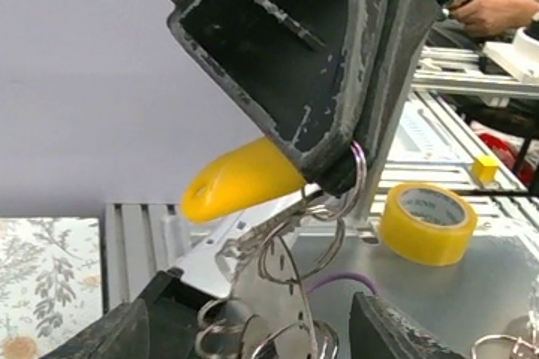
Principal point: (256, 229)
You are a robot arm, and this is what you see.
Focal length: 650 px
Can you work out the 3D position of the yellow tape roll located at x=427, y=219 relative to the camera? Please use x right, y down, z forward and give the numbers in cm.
(19.8, -1.2, 74.6)
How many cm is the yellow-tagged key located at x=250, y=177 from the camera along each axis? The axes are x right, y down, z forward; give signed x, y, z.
(-0.1, -1.3, 16.3)
